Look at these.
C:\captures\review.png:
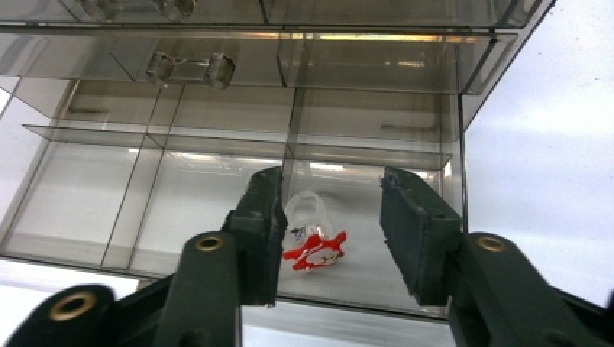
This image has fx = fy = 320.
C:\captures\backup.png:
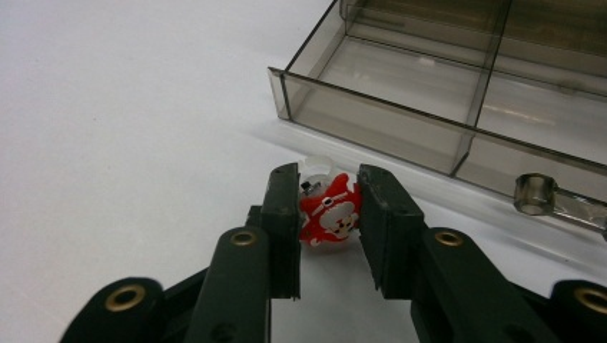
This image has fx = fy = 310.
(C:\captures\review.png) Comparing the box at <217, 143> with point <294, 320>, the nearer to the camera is point <294, 320>.
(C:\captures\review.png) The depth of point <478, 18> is nine centimetres.
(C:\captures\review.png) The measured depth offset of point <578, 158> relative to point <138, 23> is four centimetres.
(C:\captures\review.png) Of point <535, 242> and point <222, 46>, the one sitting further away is point <535, 242>.
